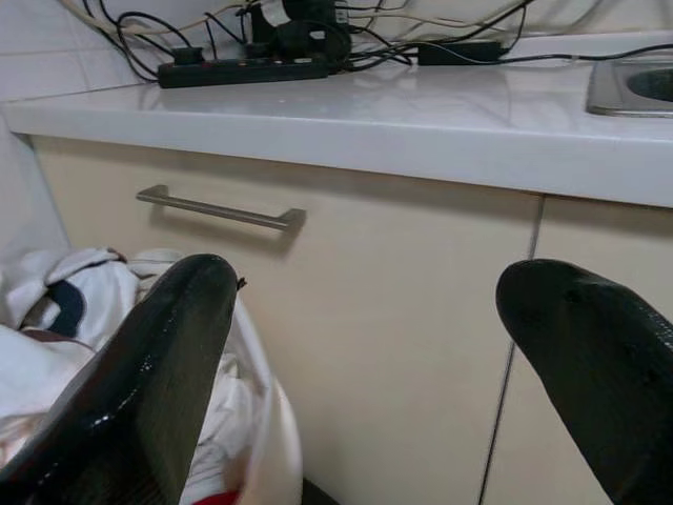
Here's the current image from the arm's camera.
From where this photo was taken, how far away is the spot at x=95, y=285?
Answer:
approx. 39.9 centimetres
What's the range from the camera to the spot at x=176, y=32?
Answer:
approx. 69.9 centimetres
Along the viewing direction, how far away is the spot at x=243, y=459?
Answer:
approx. 33.4 centimetres
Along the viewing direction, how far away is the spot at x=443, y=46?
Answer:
approx. 69.7 centimetres
